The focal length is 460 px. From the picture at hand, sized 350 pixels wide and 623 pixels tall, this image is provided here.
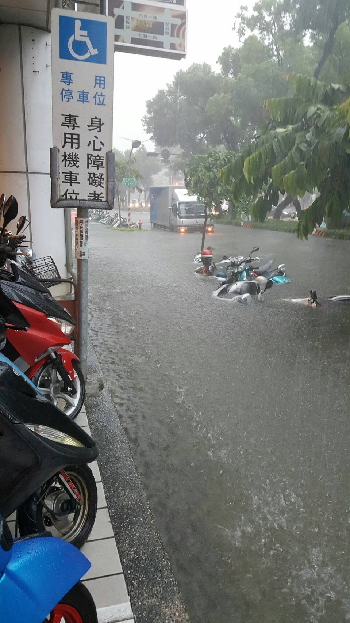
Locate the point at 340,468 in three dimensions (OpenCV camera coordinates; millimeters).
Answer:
(955, 904, 2652)

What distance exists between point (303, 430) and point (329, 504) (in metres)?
0.78

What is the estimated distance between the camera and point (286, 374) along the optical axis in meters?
4.16

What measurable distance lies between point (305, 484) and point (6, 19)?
19.0 feet

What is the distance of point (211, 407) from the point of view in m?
3.49

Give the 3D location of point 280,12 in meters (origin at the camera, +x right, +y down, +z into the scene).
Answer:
(1.74, -4.92, 7.57)

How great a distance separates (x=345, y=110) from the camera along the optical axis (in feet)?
14.8

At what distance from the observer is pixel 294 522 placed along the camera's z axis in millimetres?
2221

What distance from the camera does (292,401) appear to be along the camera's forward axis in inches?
142

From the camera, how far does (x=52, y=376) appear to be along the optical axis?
2.78 metres

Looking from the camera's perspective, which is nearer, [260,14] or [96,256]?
[260,14]

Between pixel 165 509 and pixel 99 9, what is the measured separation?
335 cm

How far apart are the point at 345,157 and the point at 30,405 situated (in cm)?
540

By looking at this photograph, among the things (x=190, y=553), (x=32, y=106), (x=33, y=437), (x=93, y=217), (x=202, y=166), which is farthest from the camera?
(x=93, y=217)

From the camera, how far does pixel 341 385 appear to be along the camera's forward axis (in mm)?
3930

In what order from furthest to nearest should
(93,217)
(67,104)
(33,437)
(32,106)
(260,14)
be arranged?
(93,217), (260,14), (32,106), (67,104), (33,437)

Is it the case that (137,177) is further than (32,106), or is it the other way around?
(137,177)

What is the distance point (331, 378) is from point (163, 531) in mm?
2461

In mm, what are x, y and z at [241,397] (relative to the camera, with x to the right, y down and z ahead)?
(528, 685, 3660)

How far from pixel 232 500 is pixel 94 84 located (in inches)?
103

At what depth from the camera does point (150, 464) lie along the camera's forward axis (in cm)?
274

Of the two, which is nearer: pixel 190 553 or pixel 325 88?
pixel 190 553

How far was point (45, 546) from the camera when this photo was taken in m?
1.11
